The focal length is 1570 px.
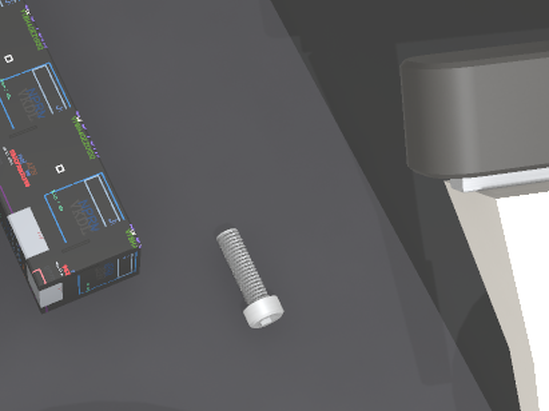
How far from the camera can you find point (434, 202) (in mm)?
687

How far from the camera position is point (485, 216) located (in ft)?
1.42

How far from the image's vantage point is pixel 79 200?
629 millimetres

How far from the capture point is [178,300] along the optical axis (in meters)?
0.66

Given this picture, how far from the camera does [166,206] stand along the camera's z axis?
671 mm

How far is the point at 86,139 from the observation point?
0.64 metres
